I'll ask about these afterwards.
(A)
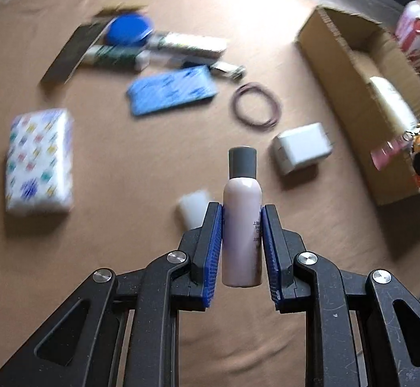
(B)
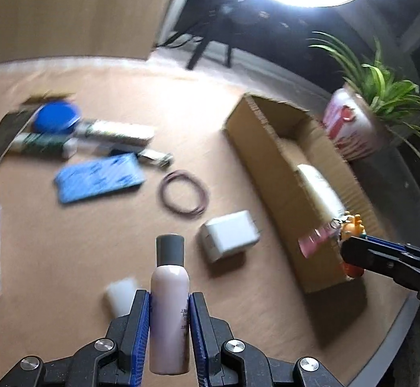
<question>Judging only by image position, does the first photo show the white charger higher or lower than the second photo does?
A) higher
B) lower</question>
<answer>A) higher</answer>
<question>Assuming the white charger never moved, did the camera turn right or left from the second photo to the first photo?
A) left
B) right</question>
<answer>A) left</answer>
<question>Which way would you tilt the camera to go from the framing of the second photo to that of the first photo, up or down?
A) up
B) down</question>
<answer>B) down</answer>
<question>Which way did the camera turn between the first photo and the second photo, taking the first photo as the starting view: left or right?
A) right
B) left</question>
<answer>A) right</answer>
